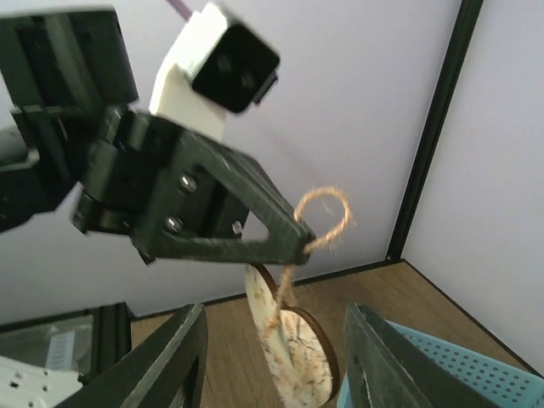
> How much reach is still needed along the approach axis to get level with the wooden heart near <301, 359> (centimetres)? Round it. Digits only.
2
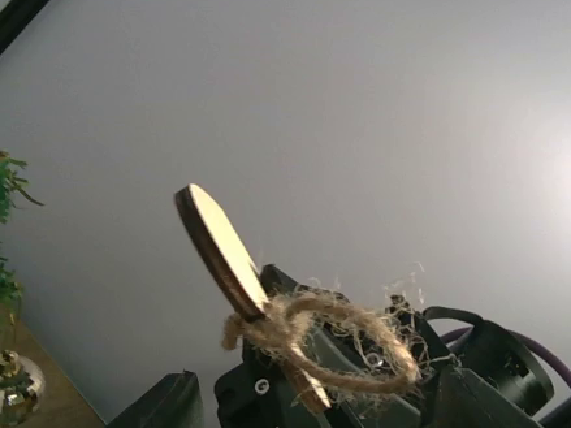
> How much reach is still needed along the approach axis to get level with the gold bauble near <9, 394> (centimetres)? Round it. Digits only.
14
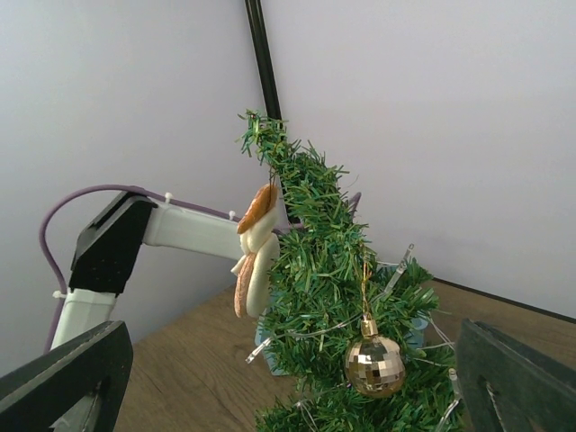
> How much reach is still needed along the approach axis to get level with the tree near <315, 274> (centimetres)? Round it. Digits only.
14
